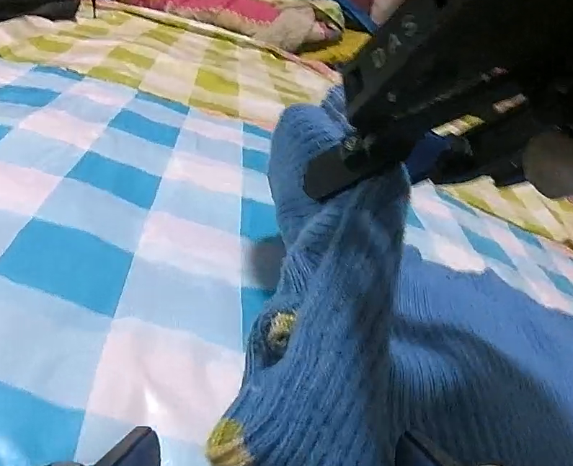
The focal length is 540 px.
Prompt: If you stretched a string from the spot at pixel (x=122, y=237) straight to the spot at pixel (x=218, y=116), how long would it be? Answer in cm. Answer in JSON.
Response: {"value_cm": 29.3}

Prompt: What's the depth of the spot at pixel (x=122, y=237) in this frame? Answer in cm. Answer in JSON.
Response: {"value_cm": 26.5}

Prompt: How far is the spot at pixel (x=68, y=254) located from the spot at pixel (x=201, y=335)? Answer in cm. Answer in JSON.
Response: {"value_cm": 7.3}

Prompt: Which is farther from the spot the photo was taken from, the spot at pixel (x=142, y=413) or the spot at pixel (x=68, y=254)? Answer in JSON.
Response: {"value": "spot at pixel (x=68, y=254)"}

